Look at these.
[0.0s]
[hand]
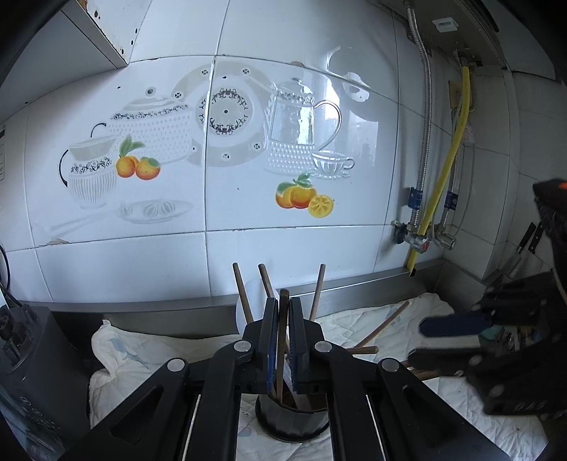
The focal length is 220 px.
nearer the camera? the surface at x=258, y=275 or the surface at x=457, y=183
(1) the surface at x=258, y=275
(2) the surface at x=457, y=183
1
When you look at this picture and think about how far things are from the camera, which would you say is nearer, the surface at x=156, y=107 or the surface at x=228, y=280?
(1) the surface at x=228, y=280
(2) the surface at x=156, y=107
2
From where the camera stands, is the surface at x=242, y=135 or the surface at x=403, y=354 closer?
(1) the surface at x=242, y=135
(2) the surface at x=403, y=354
1
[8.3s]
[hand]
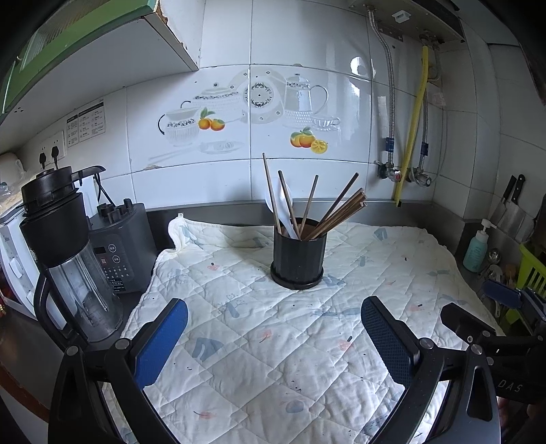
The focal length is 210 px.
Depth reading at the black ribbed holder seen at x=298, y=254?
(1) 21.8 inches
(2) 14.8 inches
2
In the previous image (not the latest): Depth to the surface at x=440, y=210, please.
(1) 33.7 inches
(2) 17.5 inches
2
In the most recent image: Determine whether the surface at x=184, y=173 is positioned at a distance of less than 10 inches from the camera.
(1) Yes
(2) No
2
